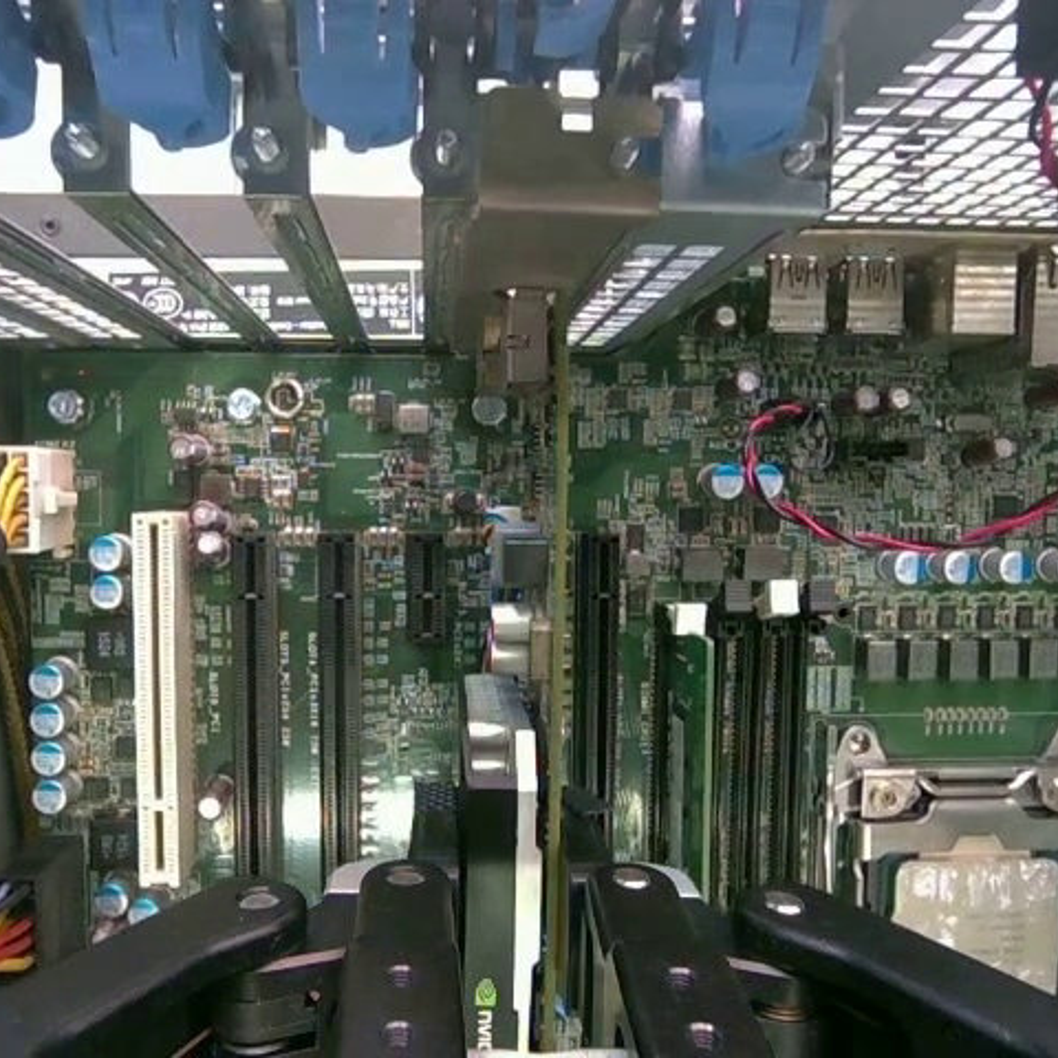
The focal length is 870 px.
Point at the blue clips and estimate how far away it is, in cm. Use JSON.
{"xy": [358, 54], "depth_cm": 8.4}
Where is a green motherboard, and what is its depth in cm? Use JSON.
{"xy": [402, 463], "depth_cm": 20.8}
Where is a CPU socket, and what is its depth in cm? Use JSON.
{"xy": [973, 862], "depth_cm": 21.4}
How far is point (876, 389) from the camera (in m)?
0.207
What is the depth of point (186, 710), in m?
0.204
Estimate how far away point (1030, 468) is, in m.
0.215
